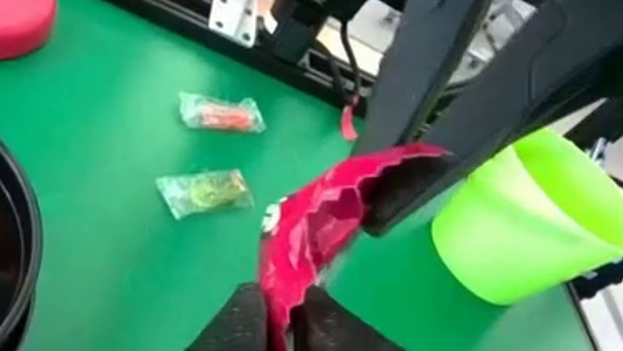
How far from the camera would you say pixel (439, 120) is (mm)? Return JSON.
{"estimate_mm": 107}
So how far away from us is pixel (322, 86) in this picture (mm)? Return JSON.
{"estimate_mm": 586}
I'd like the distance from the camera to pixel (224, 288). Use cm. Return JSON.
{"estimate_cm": 35.7}
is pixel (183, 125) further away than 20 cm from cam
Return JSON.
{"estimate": true}
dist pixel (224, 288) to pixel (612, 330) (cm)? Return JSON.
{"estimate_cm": 236.8}
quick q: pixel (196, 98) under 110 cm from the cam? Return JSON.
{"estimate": true}
